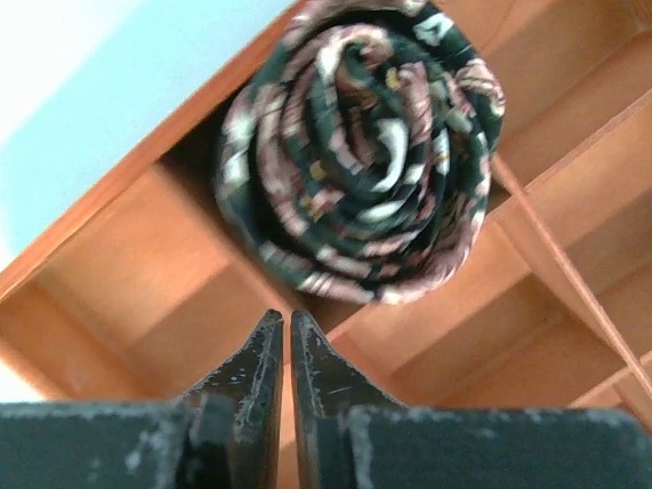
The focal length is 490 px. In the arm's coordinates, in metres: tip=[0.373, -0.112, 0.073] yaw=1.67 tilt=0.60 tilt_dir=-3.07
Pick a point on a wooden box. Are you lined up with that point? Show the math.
Wooden box: pixel (608, 289)
Where the gripper would land if lowered straight down: (284, 294)
Gap right in the image ≈ 0.143 m
Gap up in the image ≈ -0.014 m
Image right, in the arm's axes = (cos(yaw), sin(yaw)) = (cos(1.67), sin(1.67)) = (-0.099, 0.995)
Image up, in the arm's axes = (-sin(yaw), cos(yaw)) = (-0.995, -0.099)
Move = gap right × image right + gap up × image up = 0.143 × (-0.099, 0.995) + (-0.014) × (-0.995, -0.099) = (0.000, 0.144) m
Goal = tip + move = (0.373, -0.112) + (0.000, 0.144) = (0.373, 0.032) m
Distance to move = √(0.000² + 0.144²) = 0.144 m
Lined up (within 0.02 m)? 0.144 ≥ 0.02, so no
